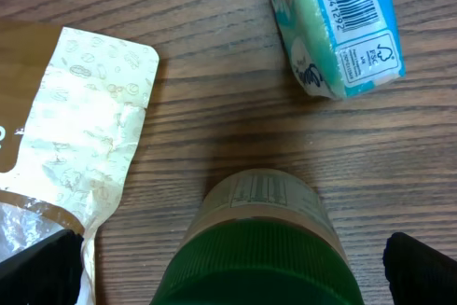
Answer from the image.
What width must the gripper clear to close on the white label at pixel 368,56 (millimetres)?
17 mm
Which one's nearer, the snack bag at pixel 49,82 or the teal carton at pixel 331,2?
The teal carton
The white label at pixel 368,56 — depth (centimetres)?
9.0 cm
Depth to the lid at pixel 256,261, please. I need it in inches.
3.0 in
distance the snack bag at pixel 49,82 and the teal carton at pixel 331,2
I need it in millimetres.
117 mm
